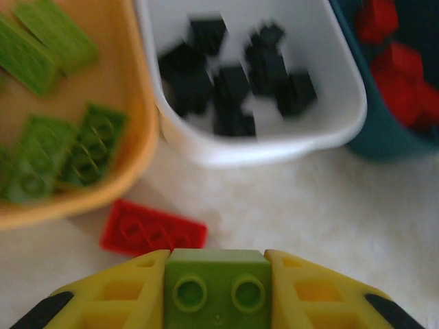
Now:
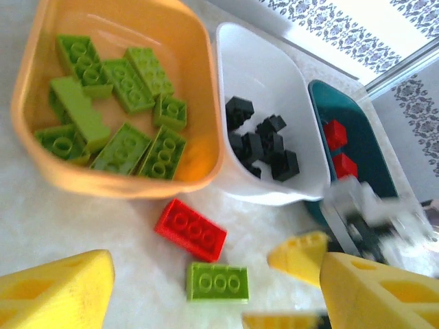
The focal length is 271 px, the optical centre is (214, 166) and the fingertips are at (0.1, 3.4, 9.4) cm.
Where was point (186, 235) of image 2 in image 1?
[146, 244]
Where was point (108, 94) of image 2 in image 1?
[3, 81]
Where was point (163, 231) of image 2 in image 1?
[115, 247]
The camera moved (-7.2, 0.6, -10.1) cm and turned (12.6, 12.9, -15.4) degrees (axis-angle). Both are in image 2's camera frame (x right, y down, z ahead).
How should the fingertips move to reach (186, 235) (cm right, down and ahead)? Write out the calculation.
Same point in image 1: (146, 244)
Lens distortion: small
With the camera's turn undone = (146, 244) rotated by (-12.6, -12.9, 15.4) degrees = (35, 290)
Parallax in x = 35 - 186 = -151 px
Pixels from centre = 35 - 214 = -179 px
Depth = (focal length × move right - pixels from centre × move ahead) / parallax = (271 × (-7.2) - (-179) × (-10.1)) / (-151) = (-1951.2 - 1807.9) / (-151) = -3759.1 / (-151) = 24.9 cm
Right of the camera = (x - centre x) × depth / focal length = (186 - 214) × 24.9 / 271 = -2.6 cm
Down from the camera = (y - centre y) × depth / focal length = (235 - 166) × 24.9 / 271 = 6.3 cm
From the fingertips = (right, down, depth) - fingertips = (-2.6, 6.3, 24.9) - (0.1, 3.4, 9.4) = (-2.7, 2.9, 15.5) cm
Between the fingers? no
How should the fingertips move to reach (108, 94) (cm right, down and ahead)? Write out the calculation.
Same point in image 1: (3, 81)
Lens distortion: small
With the camera's turn undone = (3, 81) rotated by (-12.6, -12.9, 15.4) degrees = (-65, 63)
Parallax in x = -65 - 108 = -173 px
Pixels from centre = -65 - 214 = -279 px
Depth = (focal length × move right - pixels from centre × move ahead) / parallax = (271 × (-7.2) - (-279) × (-10.1)) / (-173) = (-1951.2 - 2817.9) / (-173) = -4769.1 / (-173) = 27.6 cm
Right of the camera ≈ -11.0 cm
Down from the camera ≈ -7.4 cm
From the fingertips = (right, down, depth) - fingertips = (-11.0, -7.4, 27.6) - (0.1, 3.4, 9.4) = (-11.1, -10.8, 18.2) cm
Between the fingers? no
